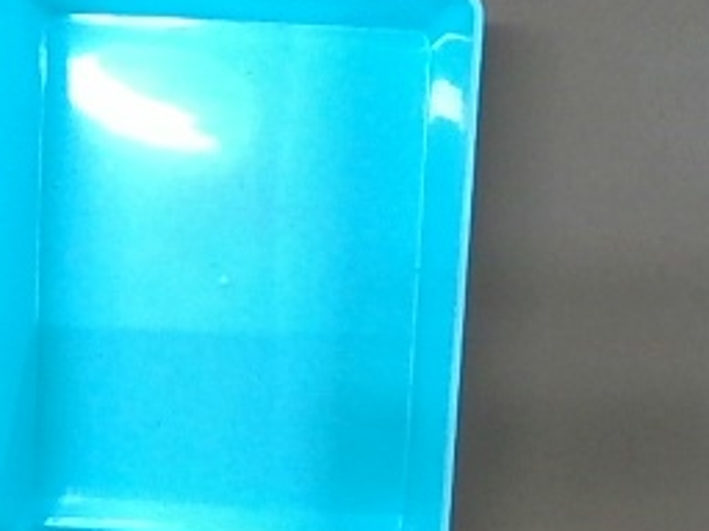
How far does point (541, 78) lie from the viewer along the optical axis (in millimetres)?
622

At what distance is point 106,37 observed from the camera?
604mm

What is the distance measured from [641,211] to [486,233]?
9.2cm

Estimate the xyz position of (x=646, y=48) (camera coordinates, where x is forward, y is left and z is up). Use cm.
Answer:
(62.4, -16.8, 12.5)

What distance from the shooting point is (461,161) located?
1.782ft

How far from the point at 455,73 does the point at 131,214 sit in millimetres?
201

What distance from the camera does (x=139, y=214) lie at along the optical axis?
0.616 metres

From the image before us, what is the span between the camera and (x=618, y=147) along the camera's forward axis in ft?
2.062

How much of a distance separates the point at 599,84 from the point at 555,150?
4.6cm

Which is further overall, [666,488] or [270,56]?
[666,488]

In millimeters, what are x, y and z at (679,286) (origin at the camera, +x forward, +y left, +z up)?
(639, -192, -12)

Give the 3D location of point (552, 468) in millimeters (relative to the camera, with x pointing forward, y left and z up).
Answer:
(645, -118, -122)

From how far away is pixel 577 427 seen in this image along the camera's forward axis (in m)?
0.644

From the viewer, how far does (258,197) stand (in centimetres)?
62.0

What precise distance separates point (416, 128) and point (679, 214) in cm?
16.3

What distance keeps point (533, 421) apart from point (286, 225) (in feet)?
0.614

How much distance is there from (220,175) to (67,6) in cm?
12.5

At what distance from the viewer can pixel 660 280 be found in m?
0.638

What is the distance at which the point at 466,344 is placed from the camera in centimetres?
63.5
